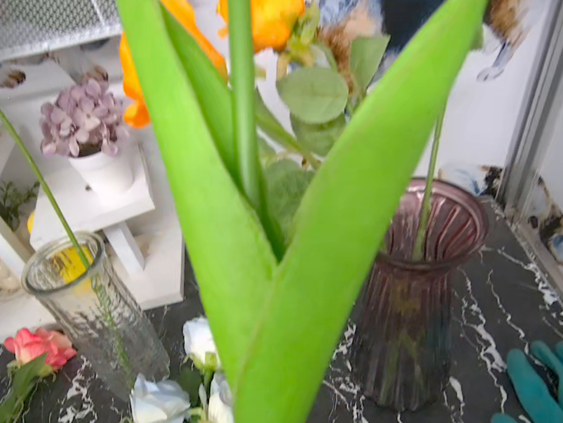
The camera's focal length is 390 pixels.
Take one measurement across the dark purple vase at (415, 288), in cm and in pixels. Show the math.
Physical span ≈ 21.9 cm
Endpoints: (381, 406), (447, 181)
Apparent span = √((447 - 381)² + (406 - 181)²) = 234 px
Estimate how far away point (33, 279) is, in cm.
36.8
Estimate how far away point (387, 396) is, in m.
0.394
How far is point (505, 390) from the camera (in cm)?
40.6
